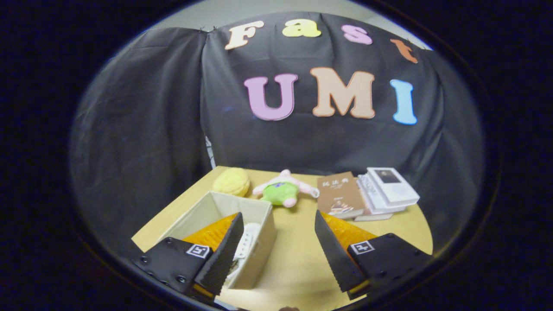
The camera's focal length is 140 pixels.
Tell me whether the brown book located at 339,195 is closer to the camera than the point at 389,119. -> yep
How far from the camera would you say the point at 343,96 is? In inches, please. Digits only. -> 24.9
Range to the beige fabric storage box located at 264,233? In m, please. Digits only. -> 0.279
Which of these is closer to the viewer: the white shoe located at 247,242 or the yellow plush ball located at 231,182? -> white shoe
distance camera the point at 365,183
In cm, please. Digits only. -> 54.2
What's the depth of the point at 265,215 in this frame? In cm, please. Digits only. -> 29.3
